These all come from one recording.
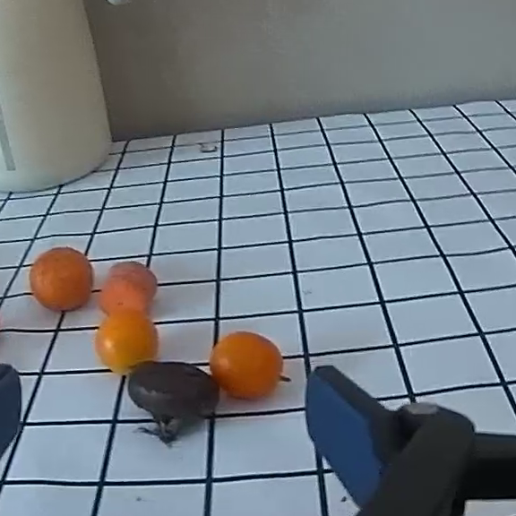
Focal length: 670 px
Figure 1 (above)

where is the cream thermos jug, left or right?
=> left
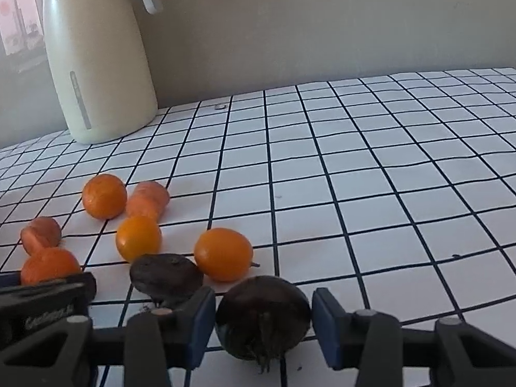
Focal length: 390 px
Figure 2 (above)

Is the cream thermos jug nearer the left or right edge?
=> left
